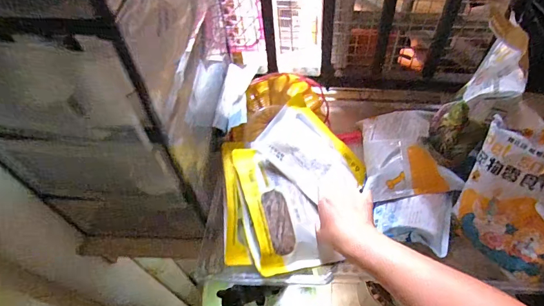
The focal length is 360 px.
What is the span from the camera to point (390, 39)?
2.363ft

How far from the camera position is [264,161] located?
57.7 cm

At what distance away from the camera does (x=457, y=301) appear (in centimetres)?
33.6

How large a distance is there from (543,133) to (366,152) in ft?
0.935

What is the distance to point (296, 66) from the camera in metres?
0.752

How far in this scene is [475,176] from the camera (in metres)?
0.513

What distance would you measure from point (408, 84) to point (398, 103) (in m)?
0.048

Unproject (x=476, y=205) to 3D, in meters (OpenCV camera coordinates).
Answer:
(0.314, 0.080, 0.514)

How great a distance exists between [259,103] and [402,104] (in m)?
0.324

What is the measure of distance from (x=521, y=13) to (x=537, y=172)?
0.886 feet

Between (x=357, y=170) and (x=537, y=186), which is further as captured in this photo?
(x=357, y=170)

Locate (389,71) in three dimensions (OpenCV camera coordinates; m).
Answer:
(0.253, -0.172, 0.753)

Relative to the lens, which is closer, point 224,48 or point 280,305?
point 224,48

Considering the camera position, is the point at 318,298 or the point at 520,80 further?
the point at 318,298

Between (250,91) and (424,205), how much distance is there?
37.5 cm

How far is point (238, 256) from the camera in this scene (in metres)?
0.543

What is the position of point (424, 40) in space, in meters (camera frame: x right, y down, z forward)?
(0.299, -0.218, 0.682)

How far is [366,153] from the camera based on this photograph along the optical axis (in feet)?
2.172

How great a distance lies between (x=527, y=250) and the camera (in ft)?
1.537

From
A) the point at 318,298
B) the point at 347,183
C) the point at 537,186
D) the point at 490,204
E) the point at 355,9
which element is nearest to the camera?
the point at 537,186

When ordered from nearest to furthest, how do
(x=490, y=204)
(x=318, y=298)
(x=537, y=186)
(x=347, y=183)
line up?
(x=537, y=186)
(x=490, y=204)
(x=347, y=183)
(x=318, y=298)

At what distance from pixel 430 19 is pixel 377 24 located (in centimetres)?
9.5

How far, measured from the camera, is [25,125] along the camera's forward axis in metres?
0.444
